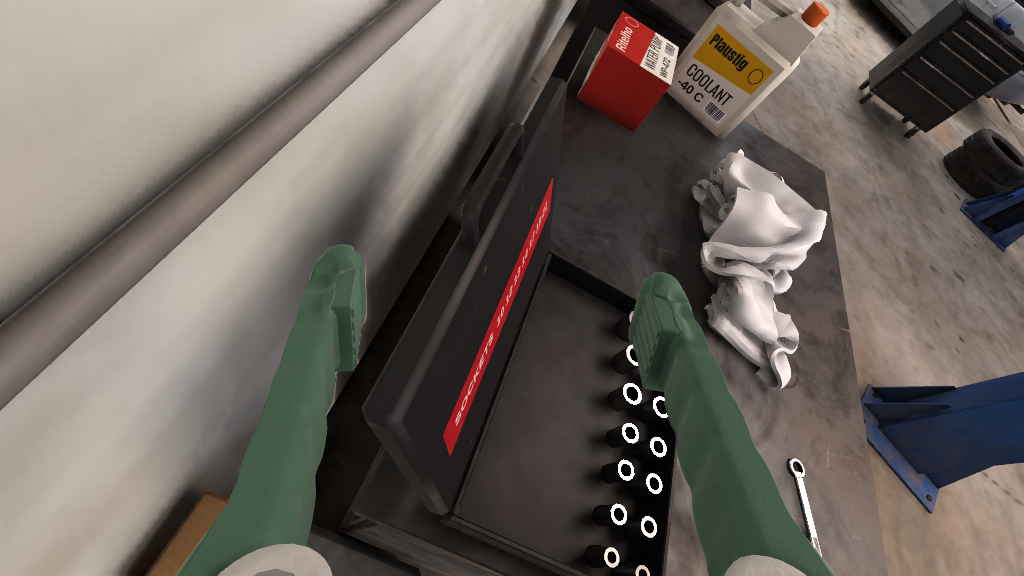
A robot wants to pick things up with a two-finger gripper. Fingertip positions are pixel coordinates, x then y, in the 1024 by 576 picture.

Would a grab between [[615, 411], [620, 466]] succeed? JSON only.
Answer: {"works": false, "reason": "blocked"}

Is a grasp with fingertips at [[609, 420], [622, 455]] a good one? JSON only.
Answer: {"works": true}

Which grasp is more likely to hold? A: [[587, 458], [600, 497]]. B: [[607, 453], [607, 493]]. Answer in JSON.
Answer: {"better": "B", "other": "slips"}

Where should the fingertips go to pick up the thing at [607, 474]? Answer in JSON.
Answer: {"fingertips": [[605, 455], [616, 493]]}

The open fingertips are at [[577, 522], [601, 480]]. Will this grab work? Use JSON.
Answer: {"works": false, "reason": "slips"}

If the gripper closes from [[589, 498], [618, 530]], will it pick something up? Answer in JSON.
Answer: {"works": true}

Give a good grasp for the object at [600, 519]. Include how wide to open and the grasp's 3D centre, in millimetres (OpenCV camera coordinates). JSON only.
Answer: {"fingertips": [[599, 495], [606, 536]], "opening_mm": 41, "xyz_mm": [103, 258, 498]}

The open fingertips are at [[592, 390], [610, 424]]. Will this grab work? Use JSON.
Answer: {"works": false, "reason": "slips"}

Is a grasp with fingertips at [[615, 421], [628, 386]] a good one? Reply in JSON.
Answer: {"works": true}

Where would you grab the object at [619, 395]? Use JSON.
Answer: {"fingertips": [[609, 383], [626, 417]]}

